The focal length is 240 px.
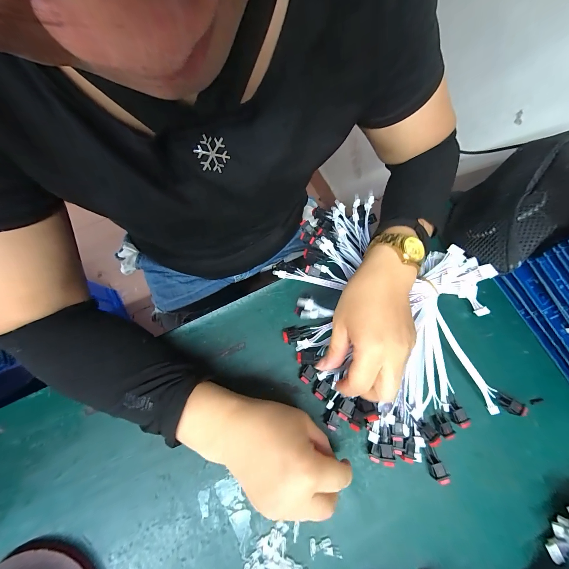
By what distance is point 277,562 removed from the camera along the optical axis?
0.230 meters

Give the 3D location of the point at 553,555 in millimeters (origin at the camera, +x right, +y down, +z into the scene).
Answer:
(255, 257, 232)

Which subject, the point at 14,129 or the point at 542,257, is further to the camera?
the point at 542,257

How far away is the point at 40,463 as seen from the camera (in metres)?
0.251

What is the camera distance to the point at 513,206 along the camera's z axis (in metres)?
0.255

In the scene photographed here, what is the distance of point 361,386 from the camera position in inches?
8.19

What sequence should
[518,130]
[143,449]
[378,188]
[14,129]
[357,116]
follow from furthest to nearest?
1. [378,188]
2. [518,130]
3. [143,449]
4. [357,116]
5. [14,129]

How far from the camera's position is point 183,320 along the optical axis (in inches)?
16.10

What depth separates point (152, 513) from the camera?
241 mm

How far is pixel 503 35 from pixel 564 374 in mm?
530

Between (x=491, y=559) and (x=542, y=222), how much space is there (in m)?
0.331

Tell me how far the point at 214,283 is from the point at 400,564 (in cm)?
40.6

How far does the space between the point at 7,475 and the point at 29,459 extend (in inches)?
0.78

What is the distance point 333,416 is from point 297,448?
8.3cm

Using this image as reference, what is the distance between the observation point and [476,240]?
11.12 inches

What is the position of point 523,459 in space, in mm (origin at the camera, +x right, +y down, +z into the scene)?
(256, 188, 263)

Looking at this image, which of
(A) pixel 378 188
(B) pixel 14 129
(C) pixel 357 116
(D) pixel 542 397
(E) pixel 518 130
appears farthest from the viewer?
(A) pixel 378 188

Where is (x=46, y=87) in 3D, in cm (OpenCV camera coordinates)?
(-13.9, -11.5, 14.2)

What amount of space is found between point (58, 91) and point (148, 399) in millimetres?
223

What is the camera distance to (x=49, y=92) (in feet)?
0.472

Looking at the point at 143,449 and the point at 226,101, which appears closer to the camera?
the point at 226,101

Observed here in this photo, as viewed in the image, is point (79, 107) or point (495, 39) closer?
point (79, 107)

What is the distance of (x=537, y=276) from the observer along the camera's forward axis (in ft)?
0.928
